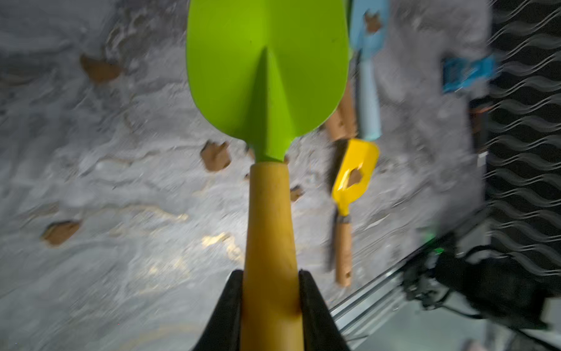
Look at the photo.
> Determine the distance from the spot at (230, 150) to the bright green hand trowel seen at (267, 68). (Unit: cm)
14.3cm.
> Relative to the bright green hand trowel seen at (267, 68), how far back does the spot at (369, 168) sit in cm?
22.4cm.
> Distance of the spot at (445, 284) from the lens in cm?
43.3cm.
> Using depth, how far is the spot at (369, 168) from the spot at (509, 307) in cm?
30.1cm.
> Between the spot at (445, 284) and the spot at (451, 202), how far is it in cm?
17.6cm.
